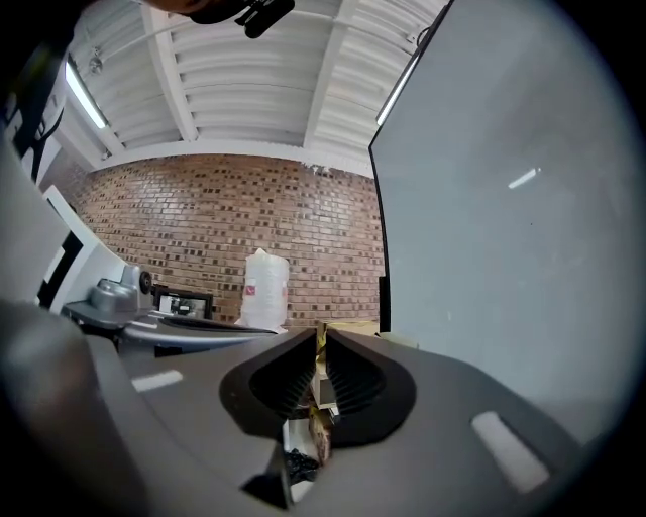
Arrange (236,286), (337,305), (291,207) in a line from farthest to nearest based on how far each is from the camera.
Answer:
1. (291,207)
2. (337,305)
3. (236,286)

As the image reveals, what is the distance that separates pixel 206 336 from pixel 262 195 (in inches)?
57.06

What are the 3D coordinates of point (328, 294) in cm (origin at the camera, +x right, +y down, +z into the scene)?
(5.1, 31.7, 123.3)

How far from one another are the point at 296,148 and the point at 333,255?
1319mm

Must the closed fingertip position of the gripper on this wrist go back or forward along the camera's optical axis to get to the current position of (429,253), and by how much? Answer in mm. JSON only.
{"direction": "forward", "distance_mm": 186}

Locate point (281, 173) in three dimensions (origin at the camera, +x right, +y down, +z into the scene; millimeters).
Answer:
(-417, -838, 1406)

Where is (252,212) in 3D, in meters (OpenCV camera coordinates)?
(-0.604, -0.378, 1.234)

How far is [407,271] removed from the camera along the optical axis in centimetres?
36.2

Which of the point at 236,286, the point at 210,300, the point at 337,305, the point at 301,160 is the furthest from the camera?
the point at 301,160

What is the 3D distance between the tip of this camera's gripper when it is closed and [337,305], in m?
1.19

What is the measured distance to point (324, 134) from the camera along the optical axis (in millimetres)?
1589

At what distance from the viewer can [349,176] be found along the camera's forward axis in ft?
5.35

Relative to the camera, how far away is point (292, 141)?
1.63 metres

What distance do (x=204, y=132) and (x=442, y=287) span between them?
260.3 centimetres

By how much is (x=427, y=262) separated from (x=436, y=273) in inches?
1.37

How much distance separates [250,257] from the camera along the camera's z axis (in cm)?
86.6

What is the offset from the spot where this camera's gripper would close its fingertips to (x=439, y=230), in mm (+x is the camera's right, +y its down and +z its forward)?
(248, -105, 160)

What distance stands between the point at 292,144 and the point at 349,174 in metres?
0.80

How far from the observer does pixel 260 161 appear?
138.2cm

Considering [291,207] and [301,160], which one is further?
[301,160]

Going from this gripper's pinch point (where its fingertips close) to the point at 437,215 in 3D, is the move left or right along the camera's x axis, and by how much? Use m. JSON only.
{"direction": "right", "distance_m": 0.249}

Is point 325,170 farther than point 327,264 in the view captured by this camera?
Yes

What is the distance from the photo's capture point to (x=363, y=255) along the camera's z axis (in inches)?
55.59

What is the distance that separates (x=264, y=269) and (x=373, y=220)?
1.22m

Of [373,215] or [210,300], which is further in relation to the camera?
[373,215]

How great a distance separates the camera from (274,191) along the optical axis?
1.33 meters

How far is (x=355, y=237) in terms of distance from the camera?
144.0cm
